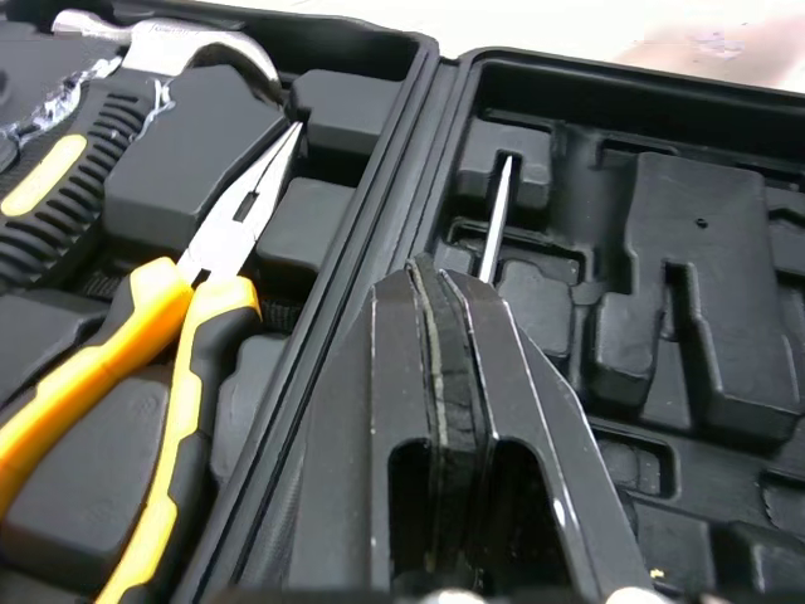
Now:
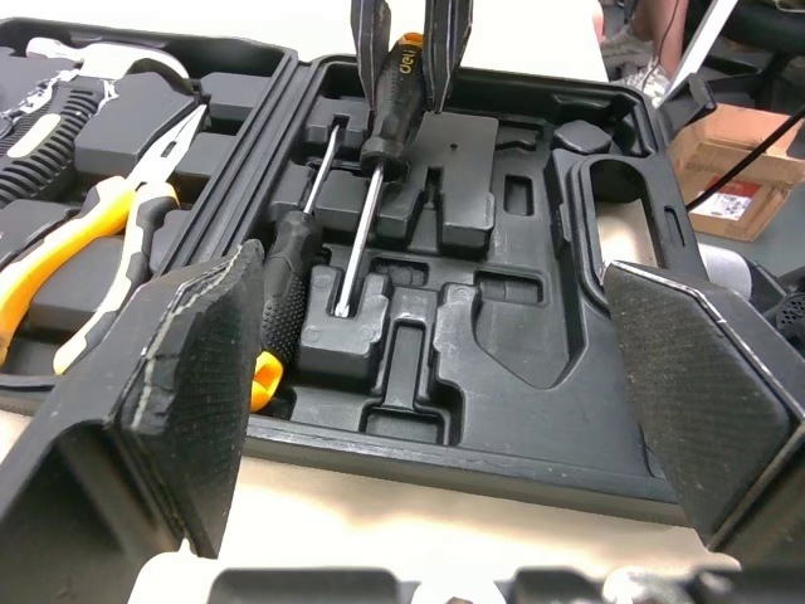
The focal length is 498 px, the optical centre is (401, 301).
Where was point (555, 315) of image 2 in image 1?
out of view
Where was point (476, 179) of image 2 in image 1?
[750, 295]
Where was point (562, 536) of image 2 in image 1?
out of view
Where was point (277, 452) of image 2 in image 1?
out of view
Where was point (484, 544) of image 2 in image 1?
out of view
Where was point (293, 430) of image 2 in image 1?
out of view
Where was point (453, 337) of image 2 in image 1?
out of view
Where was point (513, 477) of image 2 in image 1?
out of view
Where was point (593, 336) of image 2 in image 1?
out of view
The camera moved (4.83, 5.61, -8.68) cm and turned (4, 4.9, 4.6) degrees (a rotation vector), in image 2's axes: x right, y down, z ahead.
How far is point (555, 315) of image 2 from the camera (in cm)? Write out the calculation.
In image 1: out of view, so can't triangulate
Estimated depth ≈ 19.6 cm
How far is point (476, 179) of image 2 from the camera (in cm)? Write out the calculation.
In image 1: (750, 295)
Lens distortion: small
Without the rotation = (750, 295) rotated by (-4, -4.9, -4.6) degrees = (690, 304)
Parallax in x = 690 - 476 = 214 px
Pixels from centre = 690 - 401 = 289 px
Depth = (focal length × move right - pixels from centre × move ahead) / parallax = (498 × 4.83 - 289 × (-8.68)) / 214 = (2405.34 - (-2508.52)) / 214 = 4913.86 / 214 = 23.0 cm
